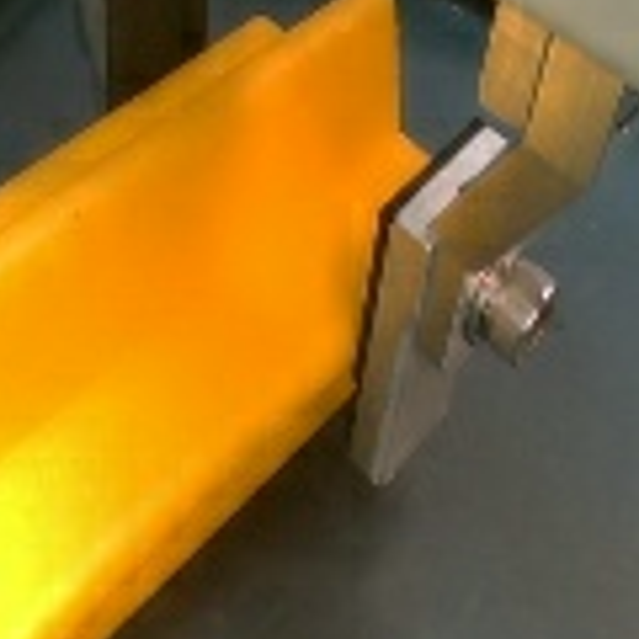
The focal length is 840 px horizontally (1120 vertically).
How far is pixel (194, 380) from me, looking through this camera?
Approx. 11.6 cm

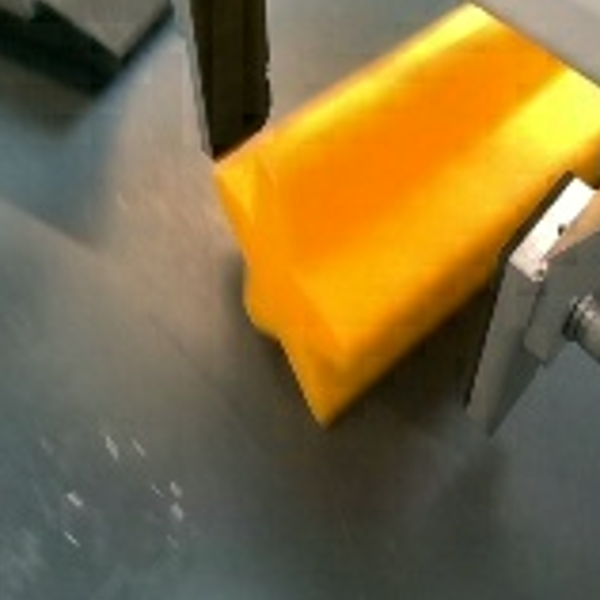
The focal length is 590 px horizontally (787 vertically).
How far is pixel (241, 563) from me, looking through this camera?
Approx. 13.2 cm

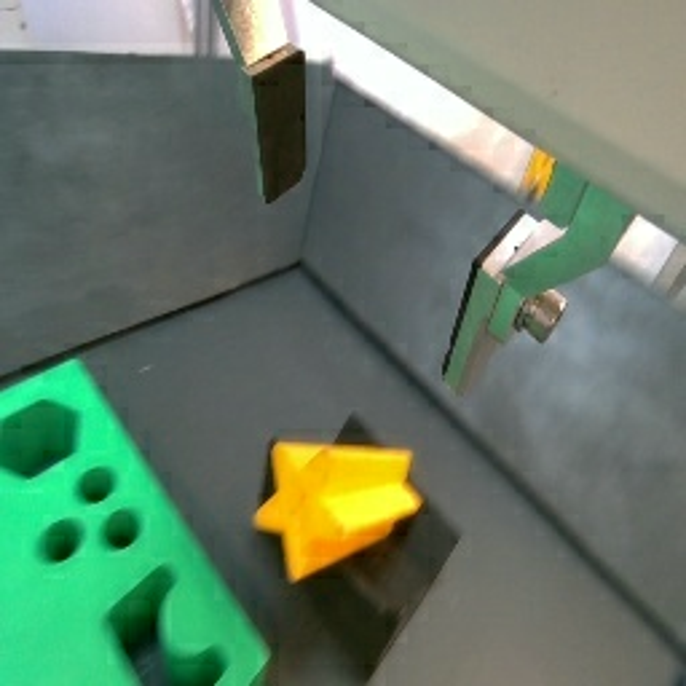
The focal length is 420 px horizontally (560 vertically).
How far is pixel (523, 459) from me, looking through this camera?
Approx. 42.2 cm

